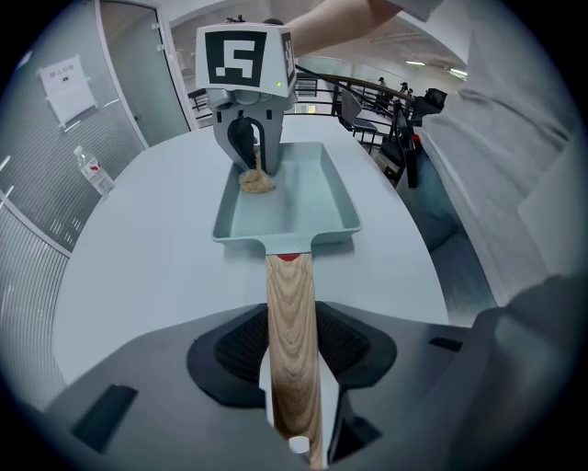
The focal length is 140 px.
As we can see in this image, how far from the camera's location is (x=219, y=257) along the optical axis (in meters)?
0.16

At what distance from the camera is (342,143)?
29.1cm

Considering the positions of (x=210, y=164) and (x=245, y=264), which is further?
(x=210, y=164)

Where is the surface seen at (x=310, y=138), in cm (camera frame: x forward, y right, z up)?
(30.6, 5.1, 24.8)

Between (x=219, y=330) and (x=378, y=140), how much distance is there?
2263 millimetres

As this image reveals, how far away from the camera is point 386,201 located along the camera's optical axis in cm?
19.5

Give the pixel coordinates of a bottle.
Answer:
(95,173)

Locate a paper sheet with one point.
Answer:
[69, 87]

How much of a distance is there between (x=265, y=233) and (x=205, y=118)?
2.53 metres

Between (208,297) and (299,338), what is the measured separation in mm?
106

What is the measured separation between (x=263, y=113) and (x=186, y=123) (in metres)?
2.10

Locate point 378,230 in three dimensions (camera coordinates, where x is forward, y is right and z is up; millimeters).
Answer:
(168, 120, 8)

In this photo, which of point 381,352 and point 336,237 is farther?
point 336,237

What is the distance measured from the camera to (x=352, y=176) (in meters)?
0.23

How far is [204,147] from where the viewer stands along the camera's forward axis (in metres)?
0.31

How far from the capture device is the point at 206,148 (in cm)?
30.4

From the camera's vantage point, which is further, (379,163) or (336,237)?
(379,163)

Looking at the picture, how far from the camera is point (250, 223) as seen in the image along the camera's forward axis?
7.09 inches

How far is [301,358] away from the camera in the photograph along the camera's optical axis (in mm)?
78
